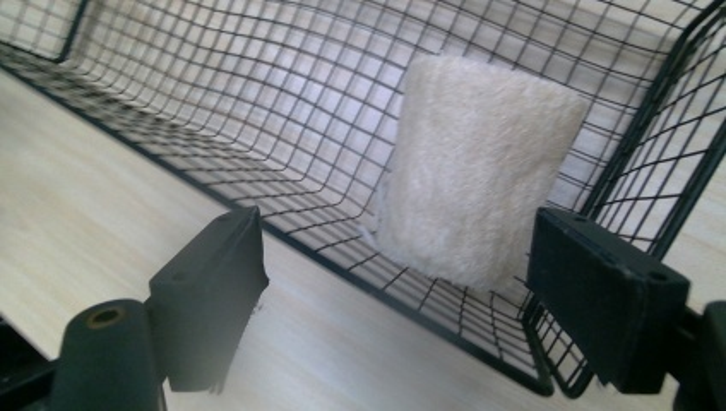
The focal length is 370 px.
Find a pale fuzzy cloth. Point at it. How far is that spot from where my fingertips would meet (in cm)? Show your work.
Where the fingertips would meet: at (391, 226), depth ≈ 11.2 cm
Pale fuzzy cloth: at (490, 124), depth ≈ 11.9 cm
Ahead = object depth - fingertip depth = 11.9 - 11.2 = 0.7 cm
Right of the fingertips ≈ 3.2 cm
Down from the fingertips ≈ -3.2 cm
Straight-line distance = sqrt(ahead^2 + right^2 + down^2) = sqrt(0.7^2 + 3.2^2 + (-3.2)^2) = 4.6 cm
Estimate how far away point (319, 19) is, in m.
0.21
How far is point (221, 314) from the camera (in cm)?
7.3
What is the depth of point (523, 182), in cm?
12.6
